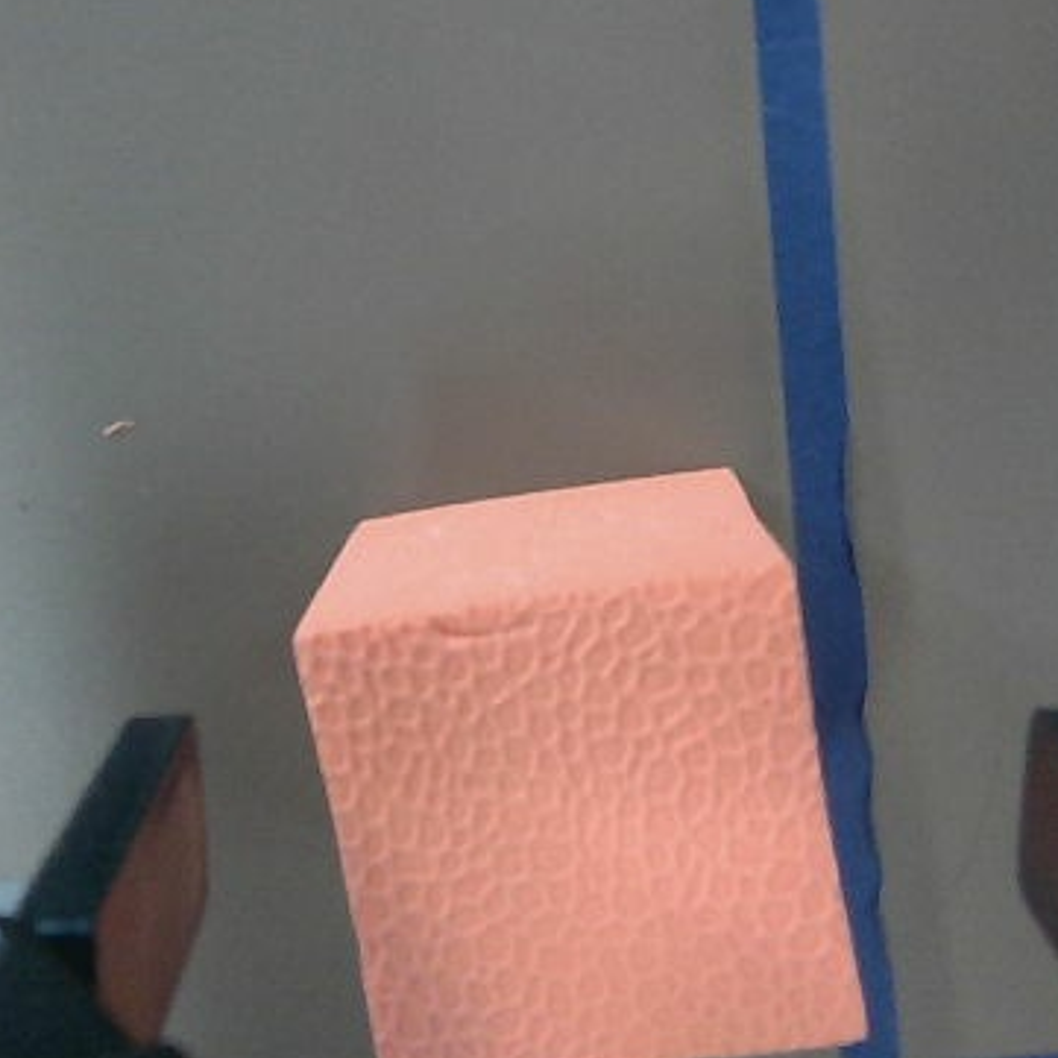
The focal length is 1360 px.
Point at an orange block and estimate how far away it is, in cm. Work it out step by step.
Location: (561, 698)
Opposite edges: (336, 825), (816, 747)
Span in pixels = sqrt((816 - 336)^2 + (825 - 747)^2) = 486 px
Physical span: about 5.5 cm
Depth = focal length * physical span / span in pixels = 1360 * 5.5 / 486 = 15.4 cm
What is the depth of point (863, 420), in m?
0.21
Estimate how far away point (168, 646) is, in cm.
21.4
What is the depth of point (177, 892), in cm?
13.0
